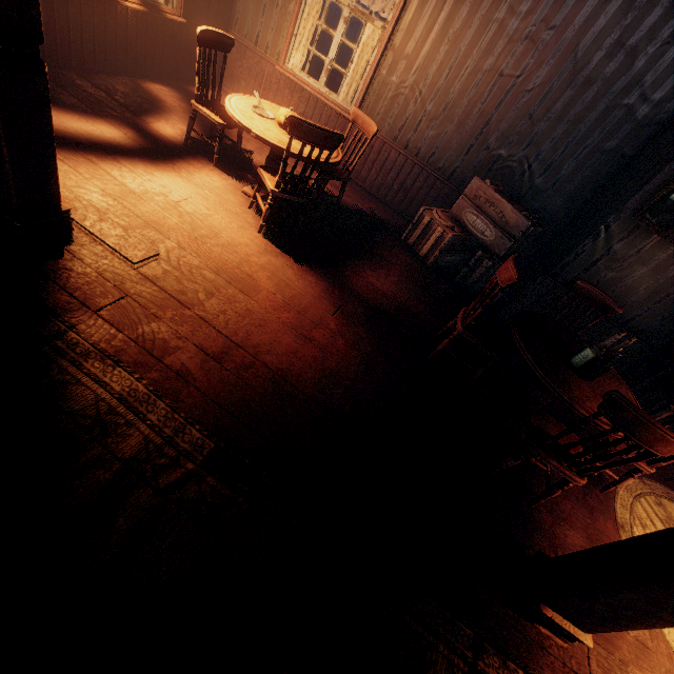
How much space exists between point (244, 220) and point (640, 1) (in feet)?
17.1

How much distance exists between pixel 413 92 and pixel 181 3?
3538 millimetres

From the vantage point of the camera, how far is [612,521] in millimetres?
3162

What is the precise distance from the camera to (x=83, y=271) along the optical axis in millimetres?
2414

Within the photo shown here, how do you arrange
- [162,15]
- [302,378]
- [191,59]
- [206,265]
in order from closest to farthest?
[302,378]
[206,265]
[162,15]
[191,59]

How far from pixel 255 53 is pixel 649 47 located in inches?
220

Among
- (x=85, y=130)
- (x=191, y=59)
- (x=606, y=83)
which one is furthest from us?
(x=191, y=59)

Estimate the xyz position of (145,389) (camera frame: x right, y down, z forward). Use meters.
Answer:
(-1.16, 0.32, 2.04)

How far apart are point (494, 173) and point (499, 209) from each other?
1117 millimetres

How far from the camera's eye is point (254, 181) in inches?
171

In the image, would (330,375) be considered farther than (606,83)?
No

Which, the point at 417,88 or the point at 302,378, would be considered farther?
the point at 417,88

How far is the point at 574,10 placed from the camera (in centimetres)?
412

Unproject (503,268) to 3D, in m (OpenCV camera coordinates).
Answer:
(1.46, -0.60, 2.95)

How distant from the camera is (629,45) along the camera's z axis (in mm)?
4090

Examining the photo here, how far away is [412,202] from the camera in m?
5.96

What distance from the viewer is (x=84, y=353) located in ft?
6.60

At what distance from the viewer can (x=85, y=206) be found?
2.80 m

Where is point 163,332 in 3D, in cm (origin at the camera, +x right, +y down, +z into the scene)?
(-122, -3, 238)

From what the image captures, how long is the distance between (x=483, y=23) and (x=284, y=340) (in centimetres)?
512

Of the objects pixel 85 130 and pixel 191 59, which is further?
pixel 191 59

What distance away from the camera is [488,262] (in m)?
4.79

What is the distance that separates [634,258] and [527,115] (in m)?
2.48
